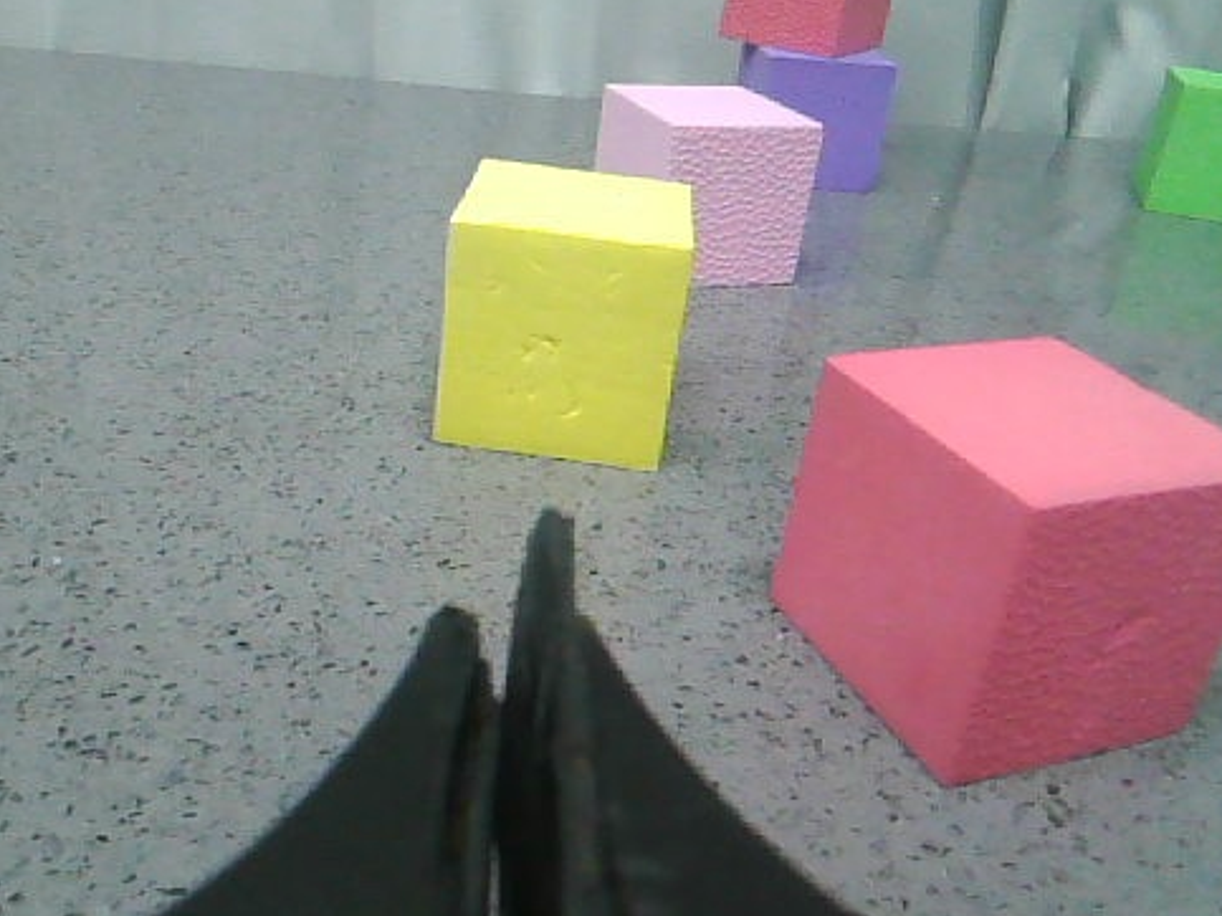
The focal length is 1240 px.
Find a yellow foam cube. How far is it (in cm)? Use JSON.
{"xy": [567, 261], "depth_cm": 30.2}
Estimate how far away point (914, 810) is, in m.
0.220
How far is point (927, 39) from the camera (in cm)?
73.3
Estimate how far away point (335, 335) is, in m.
0.387
